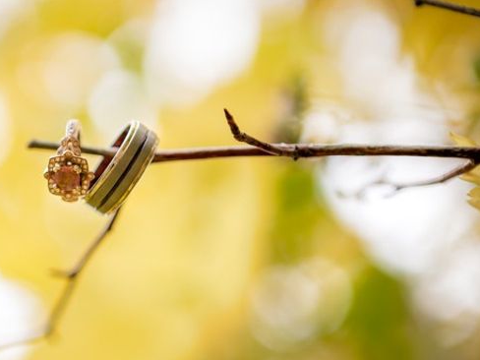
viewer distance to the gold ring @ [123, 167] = 19 cm
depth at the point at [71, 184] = 20 cm
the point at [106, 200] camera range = 20 cm
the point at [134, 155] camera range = 19 cm
